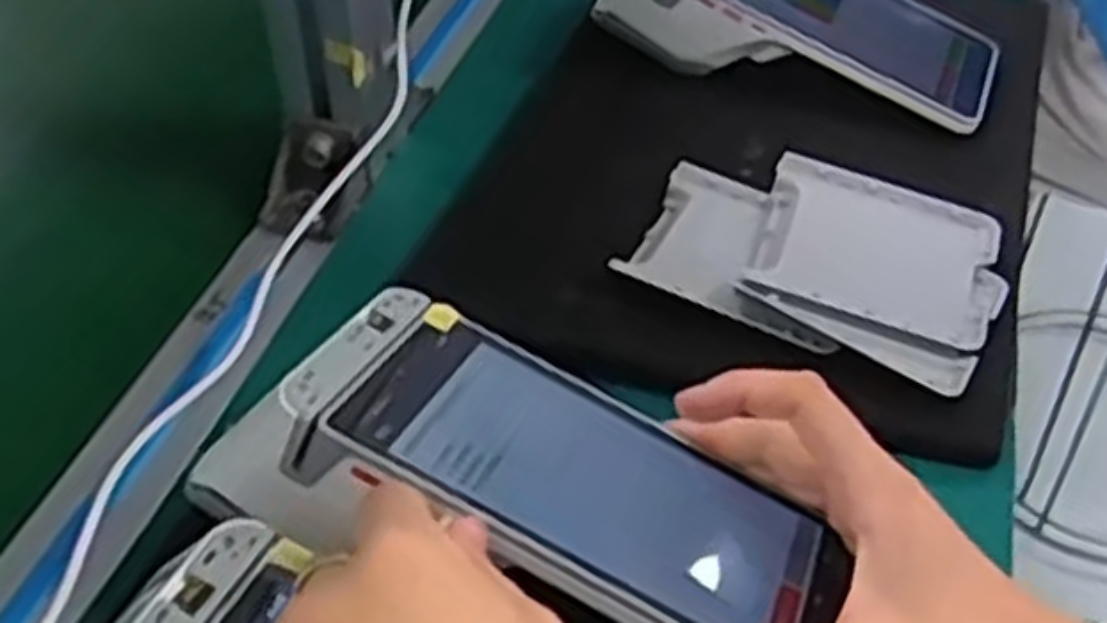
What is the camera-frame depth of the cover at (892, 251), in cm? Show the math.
Opposite edges: (769, 216), (1004, 292)
Physical size parallel to the image plane ≈ 10.6 cm
Size in the image = √((1004 − 769)² + (292 − 216)²) = 247 px
Focal length ≈ 1220 px
Depth = focal length × physical size / size in the image = 1220 × 10.6 / 247 = 52.4 cm
